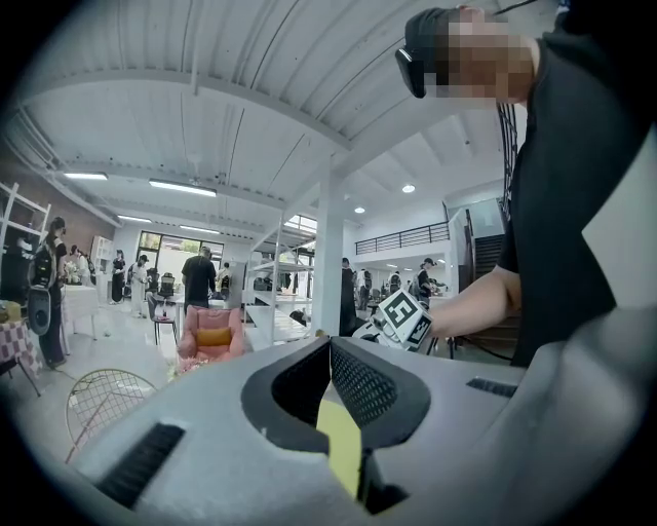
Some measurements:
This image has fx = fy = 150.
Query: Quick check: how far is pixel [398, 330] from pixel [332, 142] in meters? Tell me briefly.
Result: About 1.85 m, straight-line.
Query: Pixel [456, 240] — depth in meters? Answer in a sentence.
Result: Pixel [456, 240] sits about 2.25 m away.
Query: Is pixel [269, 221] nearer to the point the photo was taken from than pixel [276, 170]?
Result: no
